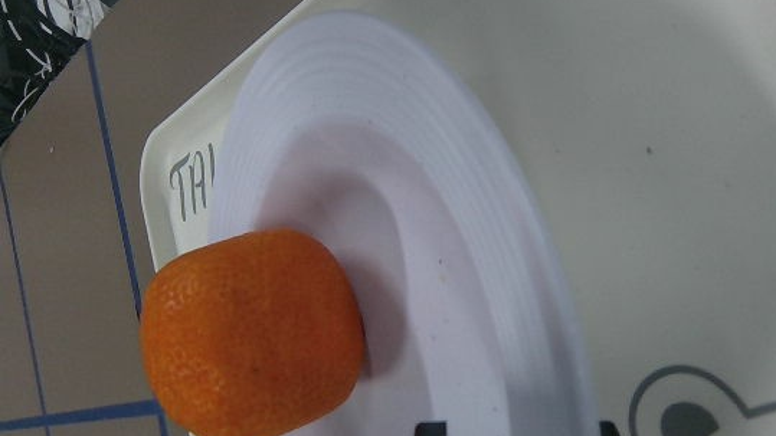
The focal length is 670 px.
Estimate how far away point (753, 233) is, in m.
0.162
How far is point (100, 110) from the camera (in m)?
0.422
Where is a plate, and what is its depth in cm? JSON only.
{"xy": [360, 146], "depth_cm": 21.0}
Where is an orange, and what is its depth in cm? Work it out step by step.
Position in the image: (254, 343)
Opposite edges: (147, 372), (356, 303)
Apparent size = √((356 - 147)² + (372 - 303)²) = 220 px
Physical size ≈ 7.3 cm
Distance from the camera = focal length · physical size / apparent size = 670 · 7.3 / 220 = 22.2 cm
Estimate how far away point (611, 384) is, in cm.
19.2
